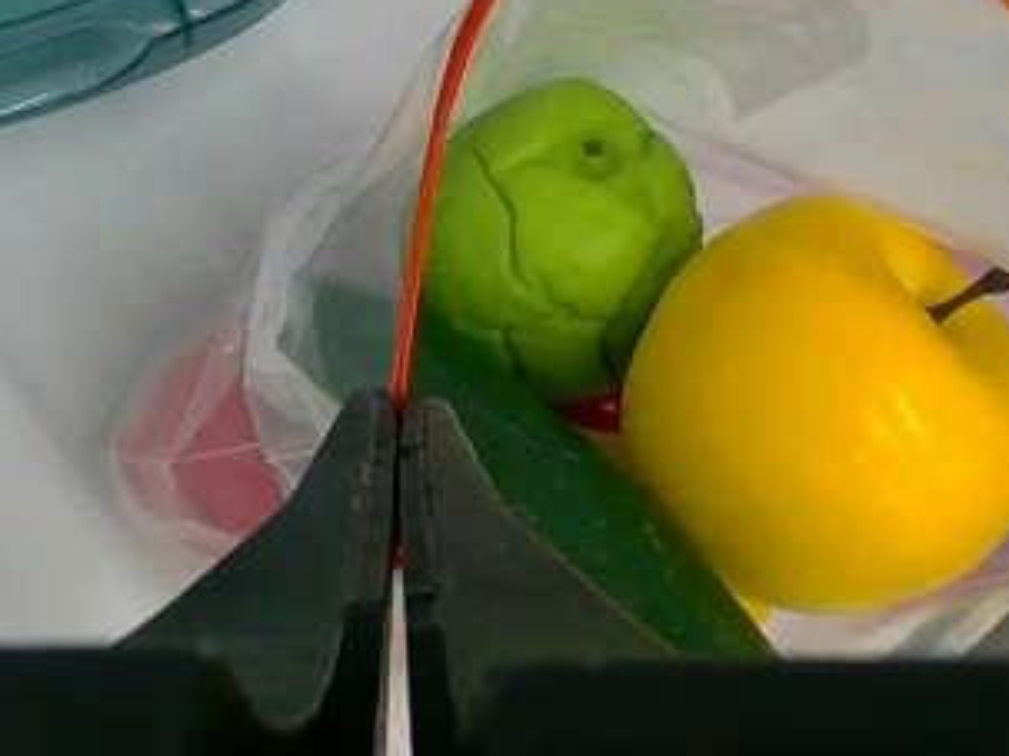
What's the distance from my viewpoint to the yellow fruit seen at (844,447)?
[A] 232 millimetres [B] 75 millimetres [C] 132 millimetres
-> [A]
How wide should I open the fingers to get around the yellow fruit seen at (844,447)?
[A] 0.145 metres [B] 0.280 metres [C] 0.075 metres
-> [C]
